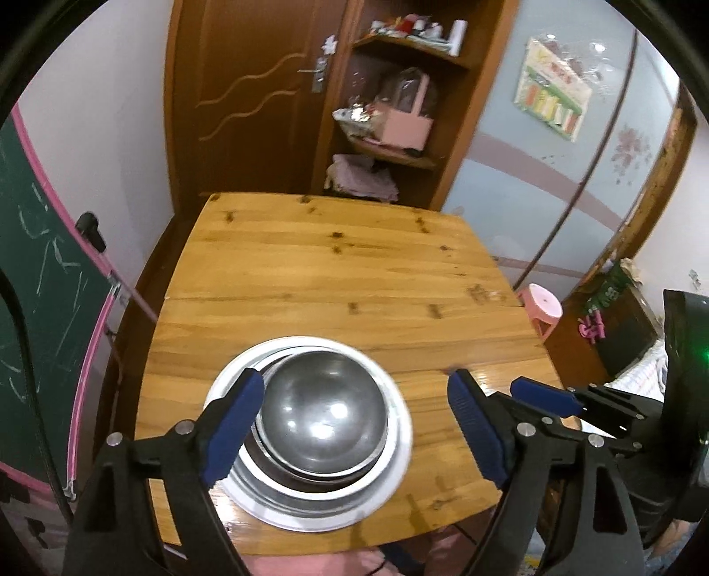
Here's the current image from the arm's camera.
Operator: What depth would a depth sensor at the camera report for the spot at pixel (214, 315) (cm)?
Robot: 34.5 centimeters.
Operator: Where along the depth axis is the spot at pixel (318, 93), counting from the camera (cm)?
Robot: 105.1 centimeters.
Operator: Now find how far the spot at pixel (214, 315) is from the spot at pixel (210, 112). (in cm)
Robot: 129.1 centimeters.
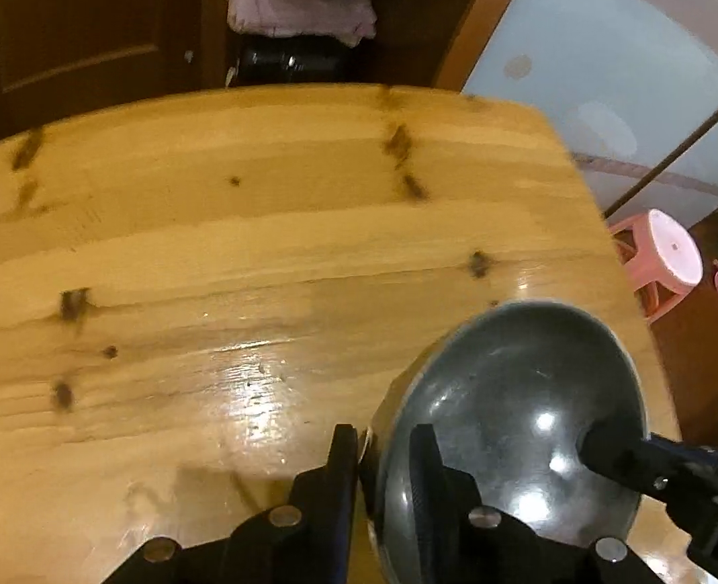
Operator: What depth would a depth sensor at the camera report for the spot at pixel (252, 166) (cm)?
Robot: 24.3 centimeters.
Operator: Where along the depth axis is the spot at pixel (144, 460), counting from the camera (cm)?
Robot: 16.3 centimeters.
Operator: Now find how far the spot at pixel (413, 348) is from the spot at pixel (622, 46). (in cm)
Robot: 70.1 centimeters.
